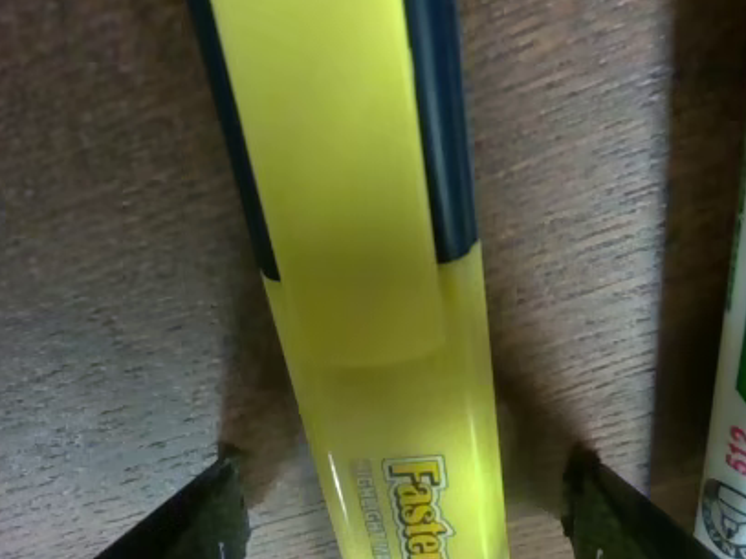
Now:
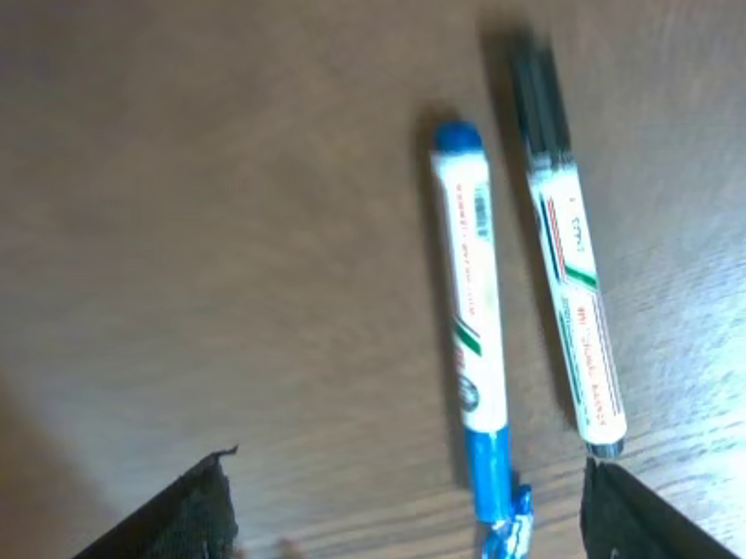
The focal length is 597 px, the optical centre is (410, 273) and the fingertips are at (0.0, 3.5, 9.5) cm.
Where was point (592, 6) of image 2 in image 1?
out of view
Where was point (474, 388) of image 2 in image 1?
out of view
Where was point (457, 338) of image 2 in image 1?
[737, 405]
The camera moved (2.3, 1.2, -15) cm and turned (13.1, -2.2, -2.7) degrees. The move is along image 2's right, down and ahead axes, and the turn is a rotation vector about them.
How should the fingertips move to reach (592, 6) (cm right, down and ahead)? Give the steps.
In image 1: out of view, so can't triangulate
Depth by eye ≈ 18.5 cm
Right of the camera = (x − centre x) × depth / focal length = (592 − 410) × 18.5 / 597 = 5.6 cm
Down from the camera = (y − centre y) × depth / focal length = (6 − 273) × 18.5 / 597 = -8.3 cm
Offset = (right, down, depth) − fingertips = (5.6, -8.3, 18.5) − (0.0, 3.5, 9.5) = (5.6, -11.8, 9.0) cm
Would closing now pinch that exact spot? no
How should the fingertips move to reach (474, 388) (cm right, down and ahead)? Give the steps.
In image 1: out of view, so can't triangulate
Depth by eye ≈ 20.9 cm
Right of the camera = (x − centre x) × depth / focal length = (474 − 410) × 20.9 / 597 = 2.2 cm
Down from the camera = (y − centre y) × depth / focal length = (388 − 273) × 20.9 / 597 = 4.0 cm
Offset = (right, down, depth) − fingertips = (2.2, 4.0, 20.9) − (0.0, 3.5, 9.5) = (2.2, 0.5, 11.4) cm
Would closing now pinch that exact spot? no
